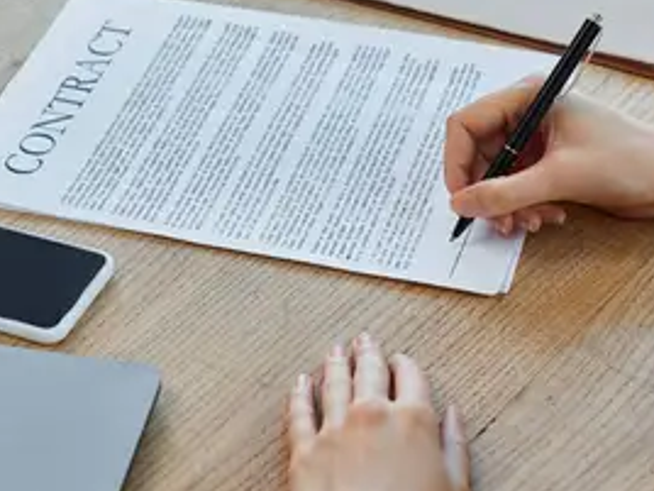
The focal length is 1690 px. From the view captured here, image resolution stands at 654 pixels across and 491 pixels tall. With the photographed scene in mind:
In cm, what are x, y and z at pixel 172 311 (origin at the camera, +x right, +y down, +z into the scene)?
(-8, 4, 91)

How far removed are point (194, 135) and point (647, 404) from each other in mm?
327

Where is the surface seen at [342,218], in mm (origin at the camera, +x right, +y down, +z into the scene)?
(9, -15, 956)

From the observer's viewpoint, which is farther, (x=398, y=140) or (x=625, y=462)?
(x=398, y=140)

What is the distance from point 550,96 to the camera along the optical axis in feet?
3.20

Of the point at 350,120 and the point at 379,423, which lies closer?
the point at 379,423

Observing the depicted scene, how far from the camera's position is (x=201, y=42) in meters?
1.08

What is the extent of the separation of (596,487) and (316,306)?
189mm

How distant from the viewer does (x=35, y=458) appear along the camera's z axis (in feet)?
2.68

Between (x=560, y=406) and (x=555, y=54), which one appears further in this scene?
(x=555, y=54)

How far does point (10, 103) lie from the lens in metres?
1.04

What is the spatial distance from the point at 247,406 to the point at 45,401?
10cm

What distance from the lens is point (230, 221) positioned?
3.13 ft

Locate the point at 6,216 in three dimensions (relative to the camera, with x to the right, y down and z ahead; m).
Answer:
(-0.18, -0.02, 0.96)

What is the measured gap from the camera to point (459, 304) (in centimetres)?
91

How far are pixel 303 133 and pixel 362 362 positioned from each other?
200 mm

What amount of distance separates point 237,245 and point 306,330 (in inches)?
2.9

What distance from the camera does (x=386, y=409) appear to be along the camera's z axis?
828 mm

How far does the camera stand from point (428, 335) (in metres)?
0.89

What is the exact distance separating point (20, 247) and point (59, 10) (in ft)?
0.78

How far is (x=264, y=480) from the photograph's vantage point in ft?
2.68
